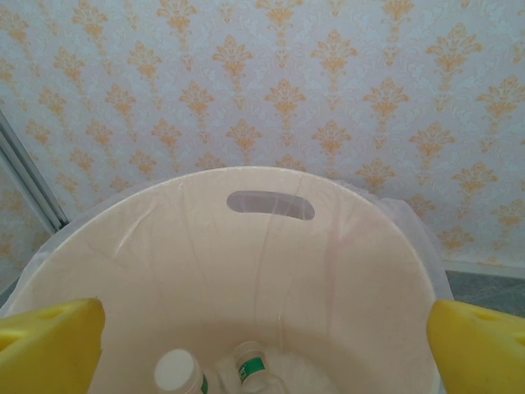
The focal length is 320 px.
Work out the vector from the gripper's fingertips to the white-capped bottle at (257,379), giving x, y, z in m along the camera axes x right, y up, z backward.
[-0.010, -0.194, -0.301]

